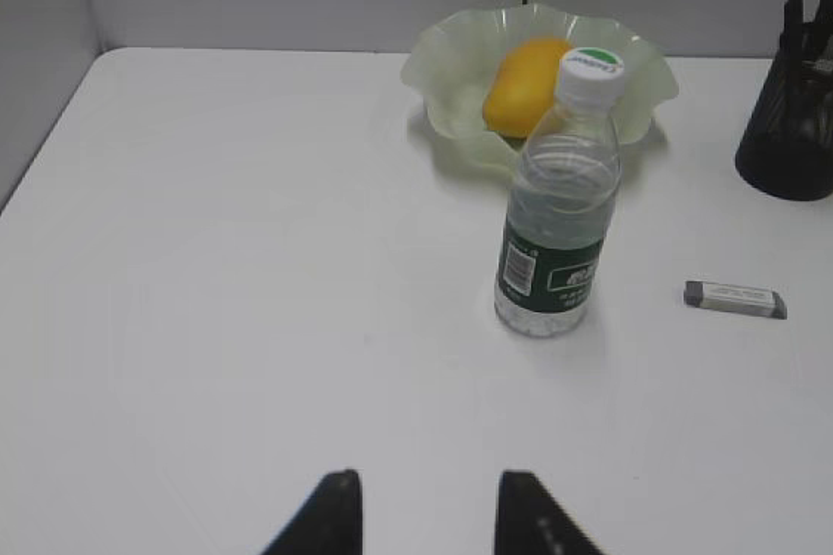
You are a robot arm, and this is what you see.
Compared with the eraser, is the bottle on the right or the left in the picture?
Left.
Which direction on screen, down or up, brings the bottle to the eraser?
Down.
